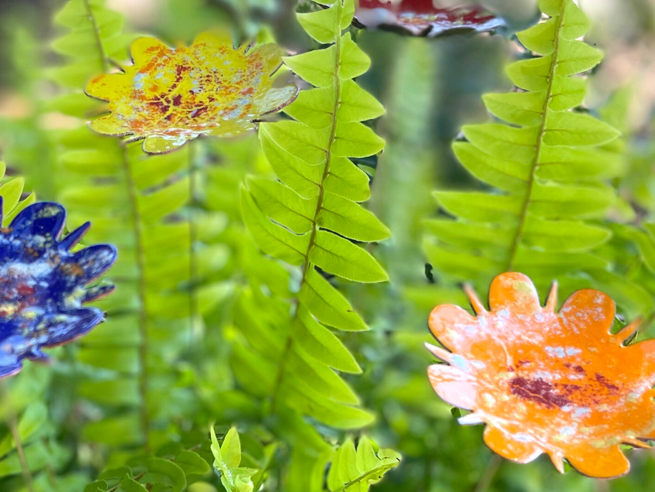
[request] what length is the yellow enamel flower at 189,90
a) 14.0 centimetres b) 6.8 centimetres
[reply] b
